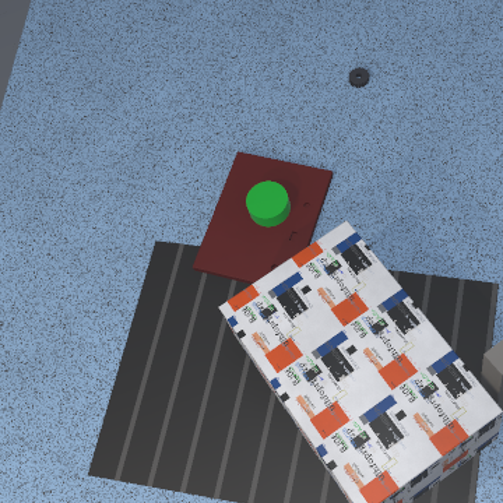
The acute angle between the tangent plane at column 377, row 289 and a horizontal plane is 0 deg.
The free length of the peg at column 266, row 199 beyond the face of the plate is 2.1 cm.
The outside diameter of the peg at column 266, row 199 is 4.7 cm.
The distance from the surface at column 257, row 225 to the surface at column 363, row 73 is 23.4 cm.
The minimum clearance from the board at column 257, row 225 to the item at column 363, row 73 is 12.2 cm.
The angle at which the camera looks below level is 63 deg.
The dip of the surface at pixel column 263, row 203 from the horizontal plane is 0 deg.
